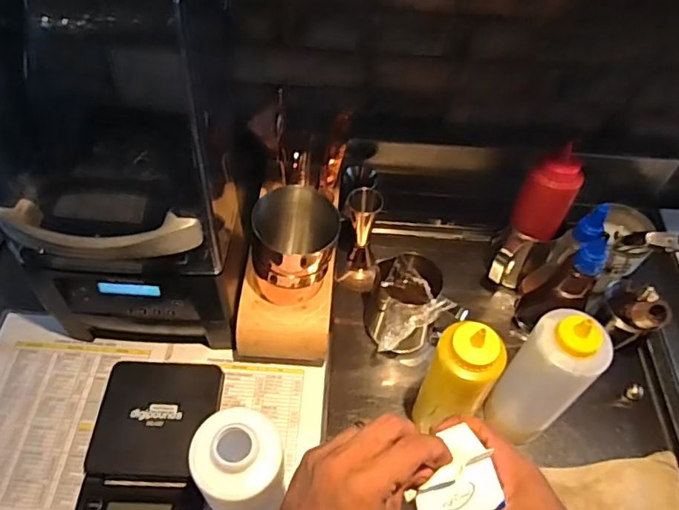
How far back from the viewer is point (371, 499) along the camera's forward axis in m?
0.357

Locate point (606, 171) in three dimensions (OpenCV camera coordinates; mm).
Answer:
(395, -124, 812)

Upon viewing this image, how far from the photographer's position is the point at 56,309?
62.1 cm

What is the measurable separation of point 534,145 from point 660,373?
344mm

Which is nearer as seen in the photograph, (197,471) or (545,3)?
(197,471)

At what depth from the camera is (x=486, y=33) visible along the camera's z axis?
0.671m

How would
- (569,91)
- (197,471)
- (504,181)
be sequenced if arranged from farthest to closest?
1. (504,181)
2. (569,91)
3. (197,471)

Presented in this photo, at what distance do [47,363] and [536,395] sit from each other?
55.6 centimetres

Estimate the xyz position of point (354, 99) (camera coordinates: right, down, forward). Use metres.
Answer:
(0.021, -0.218, 0.768)

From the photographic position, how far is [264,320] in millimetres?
630

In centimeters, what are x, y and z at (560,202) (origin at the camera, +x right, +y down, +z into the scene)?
(26.6, -6.3, 66.0)

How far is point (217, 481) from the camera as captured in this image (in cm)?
39.8

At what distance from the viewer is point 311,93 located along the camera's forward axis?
771 mm

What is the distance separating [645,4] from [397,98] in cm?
30.7

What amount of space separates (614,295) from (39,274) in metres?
0.681

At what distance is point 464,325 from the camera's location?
0.501 meters

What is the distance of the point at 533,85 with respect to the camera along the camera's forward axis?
2.386 ft

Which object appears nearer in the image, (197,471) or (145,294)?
(197,471)

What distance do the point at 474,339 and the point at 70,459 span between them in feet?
1.460

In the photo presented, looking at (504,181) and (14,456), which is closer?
(14,456)

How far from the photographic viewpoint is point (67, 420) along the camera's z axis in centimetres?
61.5

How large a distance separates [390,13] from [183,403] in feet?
1.679

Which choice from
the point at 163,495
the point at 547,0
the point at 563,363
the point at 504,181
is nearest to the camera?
the point at 563,363
